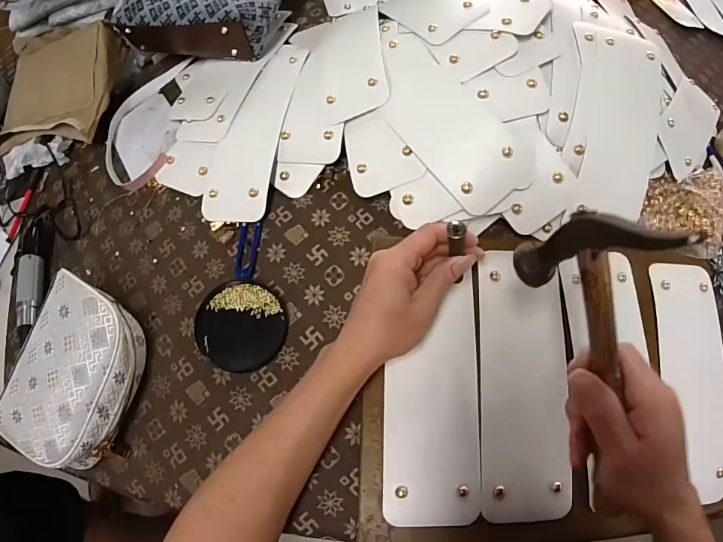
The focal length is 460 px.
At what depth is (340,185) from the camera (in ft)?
1.74

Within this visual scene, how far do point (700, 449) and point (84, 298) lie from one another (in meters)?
0.64

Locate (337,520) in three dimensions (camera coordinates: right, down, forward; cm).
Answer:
(-2.7, 23.0, 38.1)

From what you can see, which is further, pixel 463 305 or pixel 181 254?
pixel 181 254

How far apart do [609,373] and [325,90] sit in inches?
17.24

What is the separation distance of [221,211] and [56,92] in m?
0.37

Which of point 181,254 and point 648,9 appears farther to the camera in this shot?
point 648,9

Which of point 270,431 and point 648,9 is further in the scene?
point 648,9

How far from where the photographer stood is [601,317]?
0.860 ft

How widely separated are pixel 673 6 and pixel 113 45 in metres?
1.01

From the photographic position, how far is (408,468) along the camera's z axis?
0.39 meters

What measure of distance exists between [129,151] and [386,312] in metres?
0.45

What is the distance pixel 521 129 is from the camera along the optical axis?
17.07 inches

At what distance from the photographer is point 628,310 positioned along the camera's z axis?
42.2cm

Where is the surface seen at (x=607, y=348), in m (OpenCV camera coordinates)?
(0.156, 0.052, 0.262)

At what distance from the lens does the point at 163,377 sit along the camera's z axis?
0.45 meters

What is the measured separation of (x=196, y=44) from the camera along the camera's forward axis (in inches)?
24.26

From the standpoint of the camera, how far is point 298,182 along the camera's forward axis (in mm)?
530

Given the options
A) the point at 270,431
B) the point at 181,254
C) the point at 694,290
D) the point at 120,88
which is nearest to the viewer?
the point at 270,431

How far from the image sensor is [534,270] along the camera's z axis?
0.31 meters

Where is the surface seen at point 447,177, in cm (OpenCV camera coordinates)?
(8.6, -9.4, 45.3)

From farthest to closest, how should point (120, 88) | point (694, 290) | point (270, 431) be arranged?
point (120, 88) → point (694, 290) → point (270, 431)

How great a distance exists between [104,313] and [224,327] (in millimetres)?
129
